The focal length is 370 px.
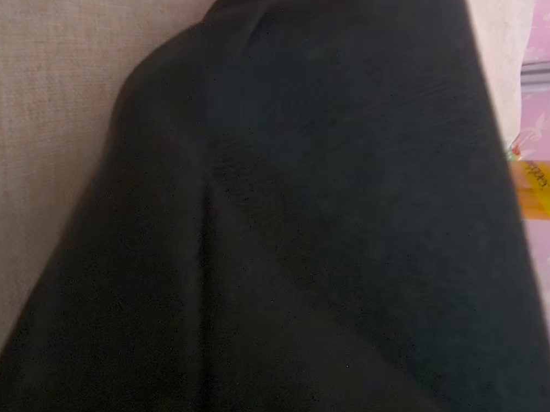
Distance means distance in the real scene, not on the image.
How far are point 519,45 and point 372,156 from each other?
301 mm

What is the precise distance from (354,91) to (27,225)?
108mm

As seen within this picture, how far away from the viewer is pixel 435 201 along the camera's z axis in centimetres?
11.6

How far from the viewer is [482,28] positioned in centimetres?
28.5

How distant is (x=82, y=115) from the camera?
0.112m

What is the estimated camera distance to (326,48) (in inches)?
4.66

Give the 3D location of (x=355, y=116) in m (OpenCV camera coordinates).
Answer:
(0.024, -0.026, 0.116)

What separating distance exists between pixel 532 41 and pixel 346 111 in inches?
28.52

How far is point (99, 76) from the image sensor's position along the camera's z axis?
115 mm

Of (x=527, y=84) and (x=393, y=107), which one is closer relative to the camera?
(x=393, y=107)

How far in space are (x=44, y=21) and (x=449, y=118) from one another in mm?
129

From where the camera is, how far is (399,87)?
12.2 centimetres

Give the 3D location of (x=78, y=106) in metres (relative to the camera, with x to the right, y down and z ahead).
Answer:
(-0.064, -0.030, 0.110)

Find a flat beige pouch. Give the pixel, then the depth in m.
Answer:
(15, 64), 0.095 m

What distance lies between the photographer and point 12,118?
0.315 feet

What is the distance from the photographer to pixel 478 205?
118 mm

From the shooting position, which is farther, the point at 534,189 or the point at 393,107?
the point at 534,189

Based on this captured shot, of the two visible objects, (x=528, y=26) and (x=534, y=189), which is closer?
(x=528, y=26)
